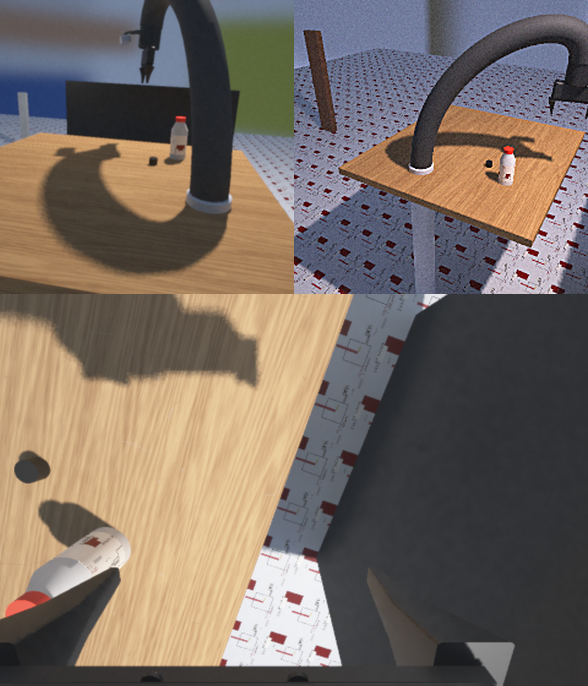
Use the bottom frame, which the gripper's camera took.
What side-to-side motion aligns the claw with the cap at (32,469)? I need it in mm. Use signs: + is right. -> -228
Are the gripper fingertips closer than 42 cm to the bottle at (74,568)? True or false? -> True.
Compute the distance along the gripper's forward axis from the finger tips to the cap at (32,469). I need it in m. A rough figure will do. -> 0.21
